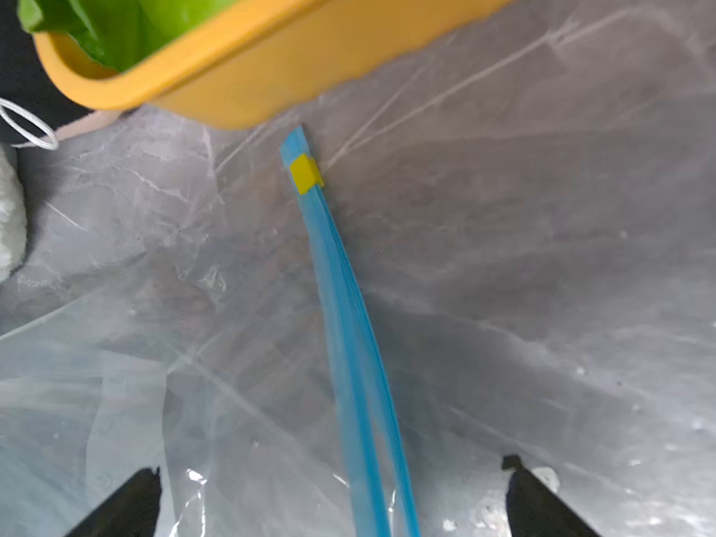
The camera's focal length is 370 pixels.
Prompt: How far forward must the end effector still travel before its fingertips draw level with the blue zip strip at x=354, y=346 (inches)? Leave out the unit.
Response: 2.4

